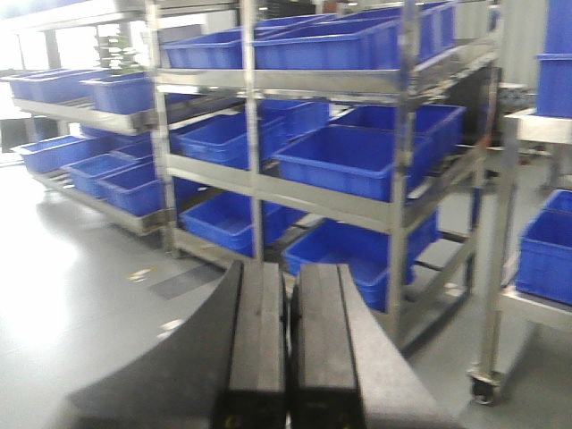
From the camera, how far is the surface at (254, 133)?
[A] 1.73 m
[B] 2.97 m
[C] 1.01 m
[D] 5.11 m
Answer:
[A] 1.73 m
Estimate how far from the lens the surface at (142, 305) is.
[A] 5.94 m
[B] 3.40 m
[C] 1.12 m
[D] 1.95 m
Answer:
[D] 1.95 m
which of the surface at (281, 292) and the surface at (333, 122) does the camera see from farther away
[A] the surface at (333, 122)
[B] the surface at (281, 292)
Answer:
[A] the surface at (333, 122)
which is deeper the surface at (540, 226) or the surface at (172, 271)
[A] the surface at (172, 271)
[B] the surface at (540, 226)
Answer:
[A] the surface at (172, 271)
